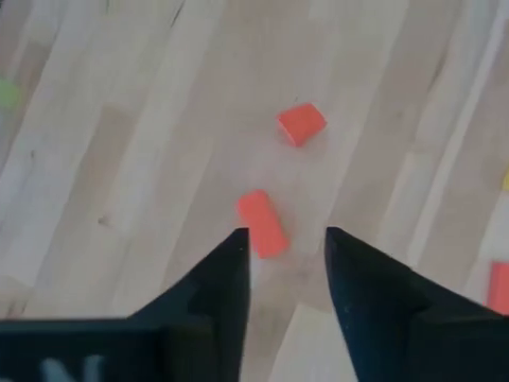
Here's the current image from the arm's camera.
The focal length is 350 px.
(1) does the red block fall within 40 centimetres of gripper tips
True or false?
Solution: True.
